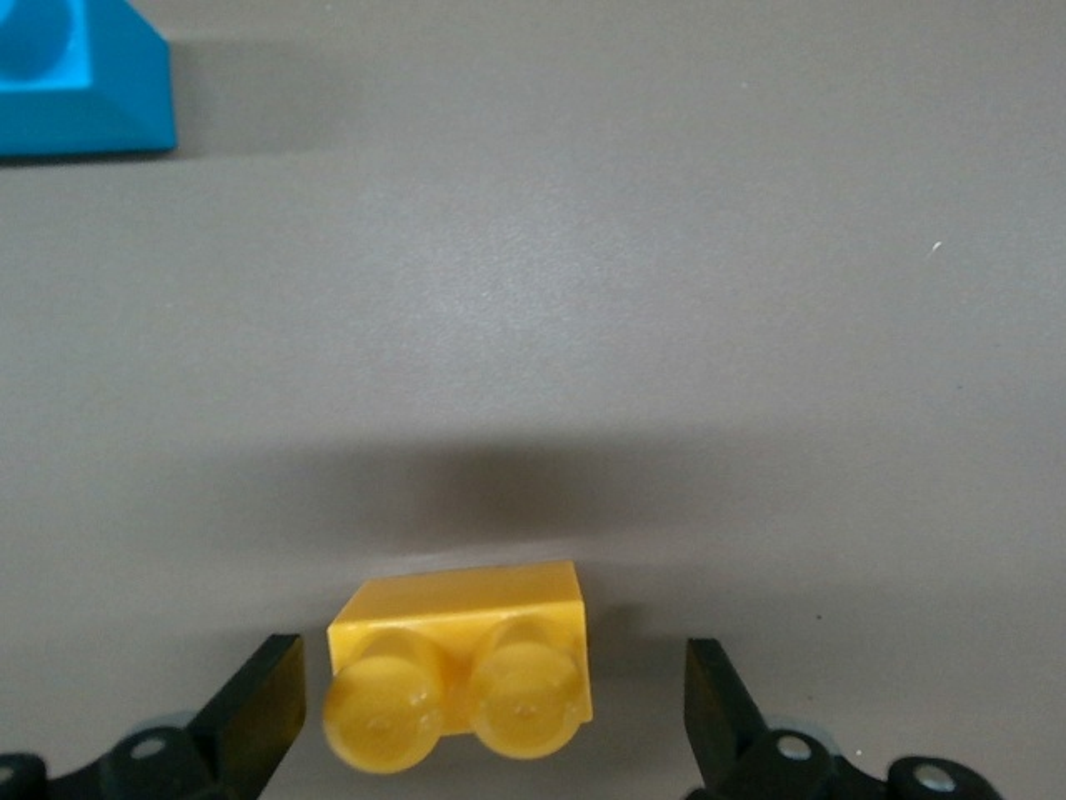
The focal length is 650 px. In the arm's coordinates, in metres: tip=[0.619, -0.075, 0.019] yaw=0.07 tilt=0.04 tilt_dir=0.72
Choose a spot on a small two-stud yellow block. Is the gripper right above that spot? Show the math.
Small two-stud yellow block: at (438, 654)
Where the gripper would land: (497, 651)
Gap right in the image ≈ -0.014 m
Gap up in the image ≈ 0.001 m
Image right, in the arm's axes = (cos(yaw), sin(yaw)) = (cos(0.07), sin(0.07)) = (0.998, 0.070)
Image up, in the arm's axes = (-sin(yaw), cos(yaw)) = (-0.070, 0.998)
Move = gap right × image right + gap up × image up = -0.014 × (0.998, 0.070) + 0.001 × (-0.070, 0.998) = (-0.014, 0.000) m
New position = tip + move = (0.619, -0.075) + (-0.014, 0.000) = (0.605, -0.075) m
Distance to move = √((-0.014)² + 0.000²) = 0.014 m
Lined up (within 0.02 m)? 0.014 < 0.02, so yes
